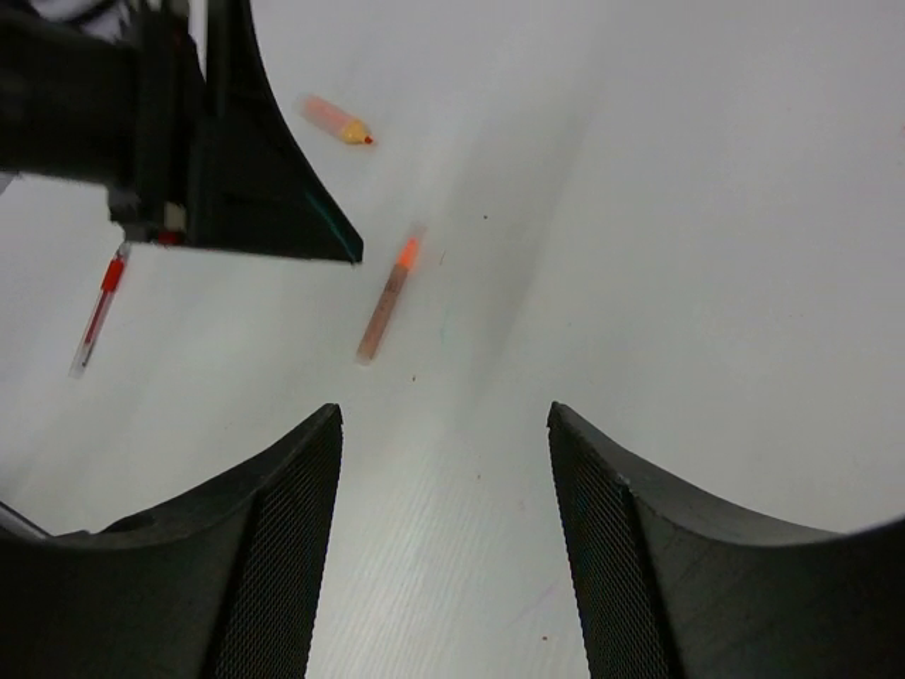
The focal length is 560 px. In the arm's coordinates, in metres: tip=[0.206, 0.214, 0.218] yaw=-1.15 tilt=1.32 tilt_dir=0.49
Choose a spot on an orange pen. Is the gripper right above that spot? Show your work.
Orange pen: pixel (406, 258)
Where the gripper would land: (535, 518)
Offset right in the picture ≈ -0.084 m
Offset up in the picture ≈ 0.195 m
Picture right, in the arm's axes = (cos(yaw), sin(yaw)) = (cos(-1.15), sin(-1.15)) = (0.408, -0.913)
Picture up, in the arm's axes = (-sin(yaw), cos(yaw)) = (0.913, 0.408)
Move = offset right × picture right + offset up × picture up = -0.084 × (0.408, -0.913) + 0.195 × (0.913, 0.408) = (0.144, 0.156) m
Goal = tip + move = (0.206, 0.214) + (0.144, 0.156) = (0.350, 0.370) m
Distance to move = √(0.144² + 0.156²) = 0.212 m
Lined up (within 0.02 m)? 0.212 ≥ 0.02, so no
